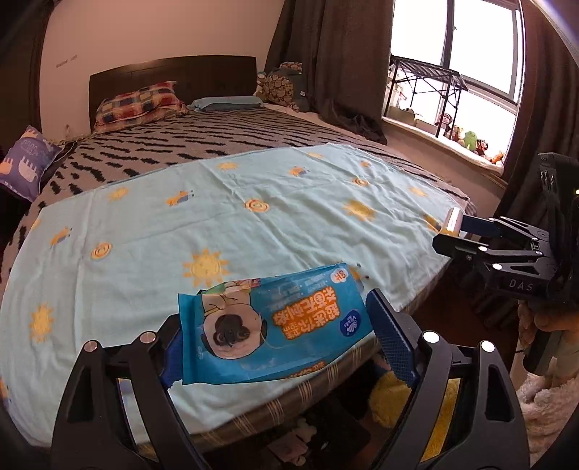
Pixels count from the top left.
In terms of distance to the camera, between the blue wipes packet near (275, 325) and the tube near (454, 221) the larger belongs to the tube.
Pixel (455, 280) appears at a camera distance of 102 cm.
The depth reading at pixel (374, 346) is 26 cm.
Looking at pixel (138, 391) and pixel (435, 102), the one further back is pixel (435, 102).
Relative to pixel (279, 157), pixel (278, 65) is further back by 103 cm.
